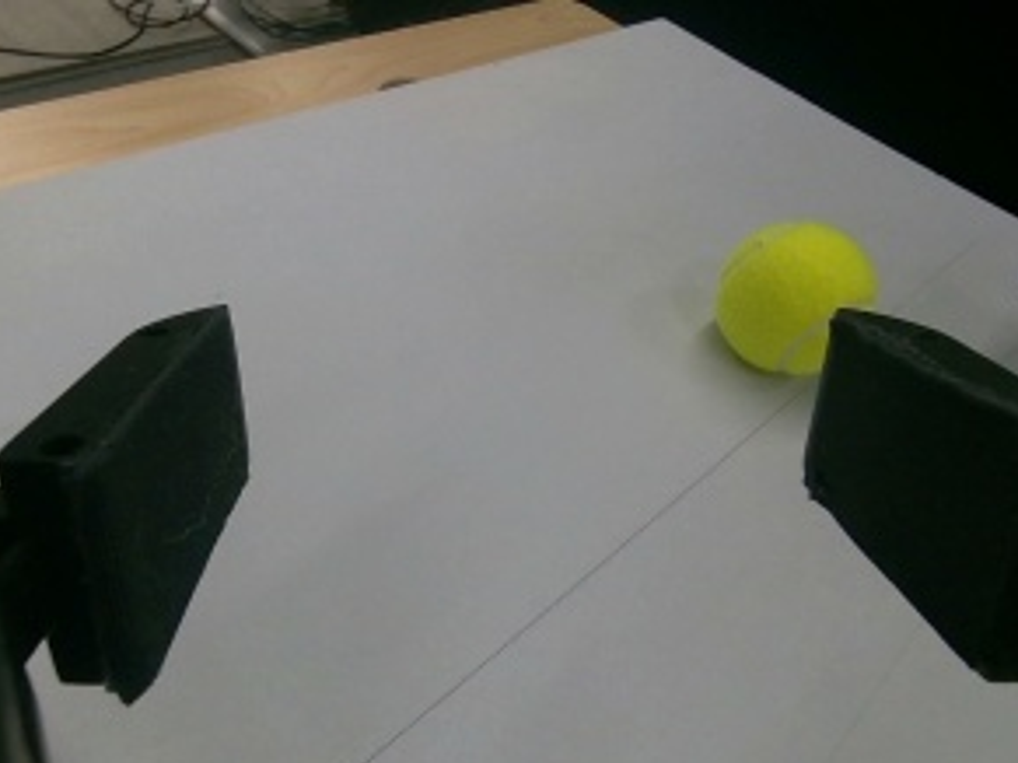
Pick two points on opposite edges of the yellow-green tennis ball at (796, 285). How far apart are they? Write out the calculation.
Actual span: about 6.4 cm
Endpoints: (740, 356), (838, 233)
Span in pixels = sqrt((838 - 740)^2 + (356 - 233)^2) = 157 px
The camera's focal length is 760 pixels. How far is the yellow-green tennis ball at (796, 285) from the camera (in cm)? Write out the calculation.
Distance from the camera = focal length * actual span / span in pixels = 760 * 6.4 / 157 = 31.0 cm
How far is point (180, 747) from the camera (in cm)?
20.2
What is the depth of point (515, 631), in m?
0.243
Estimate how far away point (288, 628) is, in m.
0.229
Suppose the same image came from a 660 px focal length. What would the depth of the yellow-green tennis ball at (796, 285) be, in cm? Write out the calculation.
Distance from the camera = focal length * actual span / span in pixels = 660 * 6.4 / 157 = 26.9 cm
